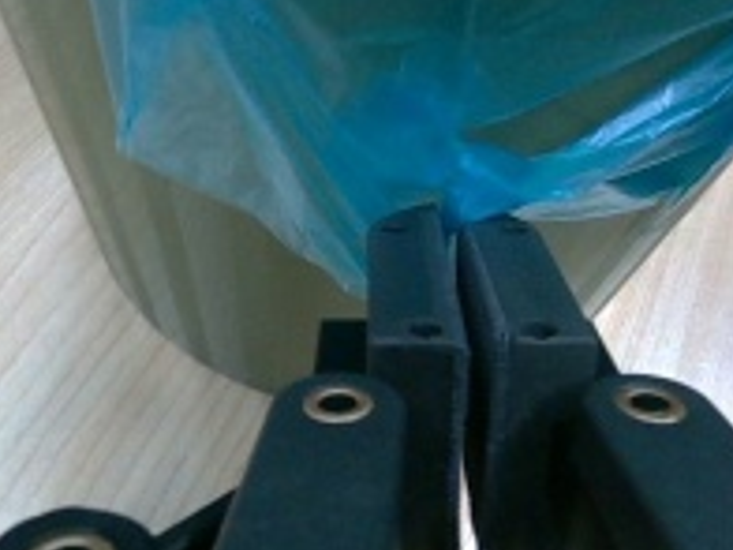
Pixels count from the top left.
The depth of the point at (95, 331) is 21 cm.
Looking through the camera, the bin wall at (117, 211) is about 17 cm away.
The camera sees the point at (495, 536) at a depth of 8 cm.
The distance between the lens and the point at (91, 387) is 20 cm.
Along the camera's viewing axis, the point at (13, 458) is 19 cm out.
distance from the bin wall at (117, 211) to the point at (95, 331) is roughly 6 cm
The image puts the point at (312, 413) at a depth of 7 cm.
